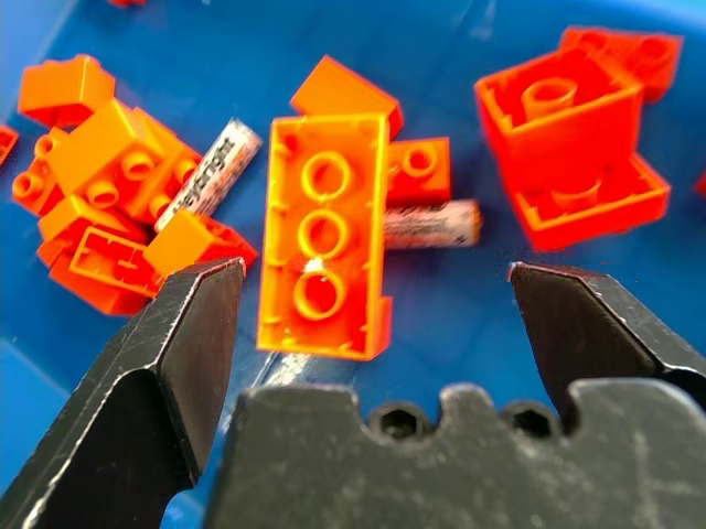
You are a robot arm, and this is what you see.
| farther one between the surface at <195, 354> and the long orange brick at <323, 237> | long orange brick at <323, 237> |
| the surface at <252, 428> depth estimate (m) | 0.051 |
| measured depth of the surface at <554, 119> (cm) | 10.5 |
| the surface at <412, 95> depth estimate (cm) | 14.6 |
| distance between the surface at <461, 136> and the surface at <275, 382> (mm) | 101 |
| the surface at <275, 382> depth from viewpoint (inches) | 5.6 |
